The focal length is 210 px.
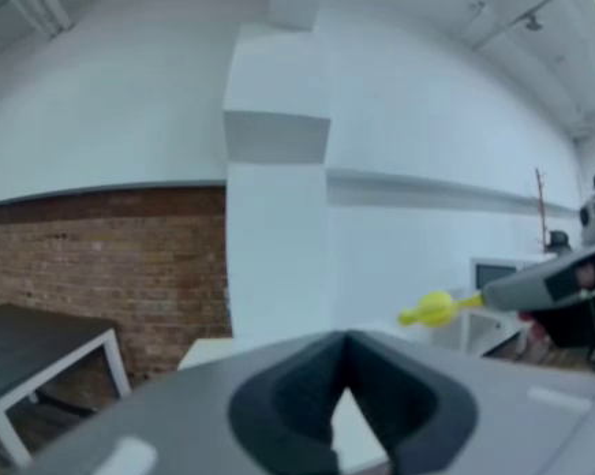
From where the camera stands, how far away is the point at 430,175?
0.973 metres

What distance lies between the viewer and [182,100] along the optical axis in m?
0.881

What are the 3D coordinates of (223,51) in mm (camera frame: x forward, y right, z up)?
(920, -473, 1030)

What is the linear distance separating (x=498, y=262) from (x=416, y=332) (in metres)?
0.657

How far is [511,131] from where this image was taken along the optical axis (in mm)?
1131

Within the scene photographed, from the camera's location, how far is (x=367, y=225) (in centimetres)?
107.4

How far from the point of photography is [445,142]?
100.6cm

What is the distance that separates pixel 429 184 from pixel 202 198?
1305 millimetres

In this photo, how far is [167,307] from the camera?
0.968m

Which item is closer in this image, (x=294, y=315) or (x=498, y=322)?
(x=294, y=315)

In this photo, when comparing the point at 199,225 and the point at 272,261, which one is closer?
the point at 272,261

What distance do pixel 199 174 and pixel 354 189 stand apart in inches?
30.25

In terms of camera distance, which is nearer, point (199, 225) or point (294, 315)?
point (294, 315)

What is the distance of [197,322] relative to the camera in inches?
38.71

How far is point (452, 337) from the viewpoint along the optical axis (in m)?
1.136

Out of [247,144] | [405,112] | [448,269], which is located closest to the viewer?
[247,144]

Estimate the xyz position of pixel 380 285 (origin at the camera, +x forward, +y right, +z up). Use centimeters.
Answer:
(106.9, 45.2, -27.7)

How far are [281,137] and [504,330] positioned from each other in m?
2.294

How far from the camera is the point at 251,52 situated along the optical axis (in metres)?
0.701

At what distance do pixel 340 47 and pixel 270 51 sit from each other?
23.18 inches

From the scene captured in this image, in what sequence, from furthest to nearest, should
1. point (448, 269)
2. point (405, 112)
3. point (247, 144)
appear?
point (448, 269)
point (405, 112)
point (247, 144)

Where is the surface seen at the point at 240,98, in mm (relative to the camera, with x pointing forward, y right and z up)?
(687, -230, 509)

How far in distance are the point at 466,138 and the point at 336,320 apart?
148.2 cm
